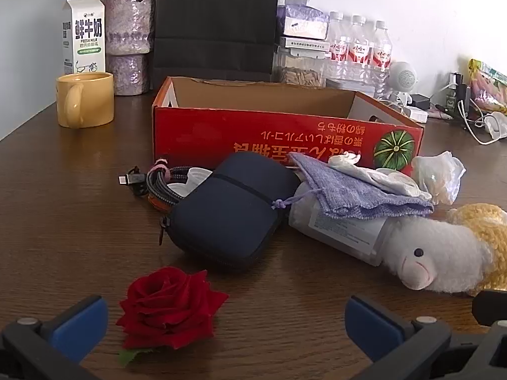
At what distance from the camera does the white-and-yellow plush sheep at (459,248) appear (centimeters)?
About 22.5 cm.

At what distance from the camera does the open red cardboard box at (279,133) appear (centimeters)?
About 40.5 cm.

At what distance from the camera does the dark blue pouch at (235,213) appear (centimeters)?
About 27.3 cm.

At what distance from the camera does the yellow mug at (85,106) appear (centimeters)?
About 53.1 cm.

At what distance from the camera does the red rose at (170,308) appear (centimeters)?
About 18.4 cm.

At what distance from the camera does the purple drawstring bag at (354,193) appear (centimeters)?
About 26.9 cm.

